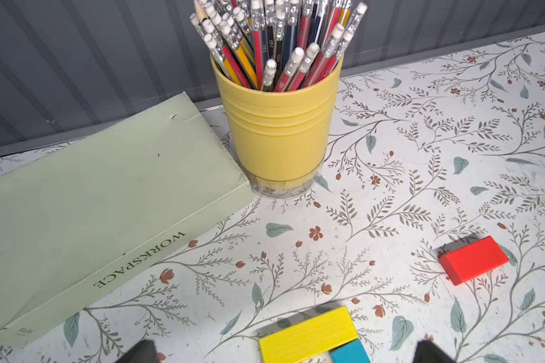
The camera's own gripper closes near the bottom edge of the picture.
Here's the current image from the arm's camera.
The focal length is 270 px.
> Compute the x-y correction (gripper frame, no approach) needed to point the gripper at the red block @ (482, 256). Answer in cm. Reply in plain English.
To line the gripper up with the red block @ (482, 256) in its own frame, it should move 21.0 centimetres right and 9.3 centimetres down.
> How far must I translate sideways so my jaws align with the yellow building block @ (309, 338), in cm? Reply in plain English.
The lateral shift required before the jaws line up with the yellow building block @ (309, 338) is 2.4 centimetres right.
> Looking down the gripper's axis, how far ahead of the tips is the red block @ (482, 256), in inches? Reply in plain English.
To be level with the red block @ (482, 256), the gripper must still advance 6.6 inches.
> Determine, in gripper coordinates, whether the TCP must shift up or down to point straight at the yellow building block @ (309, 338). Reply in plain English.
In the gripper frame, pointing straight at the yellow building block @ (309, 338) requires the gripper to move down.
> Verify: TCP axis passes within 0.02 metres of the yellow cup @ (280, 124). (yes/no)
No
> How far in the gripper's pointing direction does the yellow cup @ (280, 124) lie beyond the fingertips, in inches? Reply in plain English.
The approach-axis offset between the TCP and the yellow cup @ (280, 124) is 6.8 inches.
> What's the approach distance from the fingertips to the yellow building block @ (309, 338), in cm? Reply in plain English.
To be level with the yellow building block @ (309, 338), the gripper must still advance 10.8 centimetres.
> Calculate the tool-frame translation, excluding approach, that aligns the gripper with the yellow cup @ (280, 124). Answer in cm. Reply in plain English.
To center the yellow cup @ (280, 124) on the tool axis, the gripper moves 0.3 centimetres left and 3.6 centimetres up.
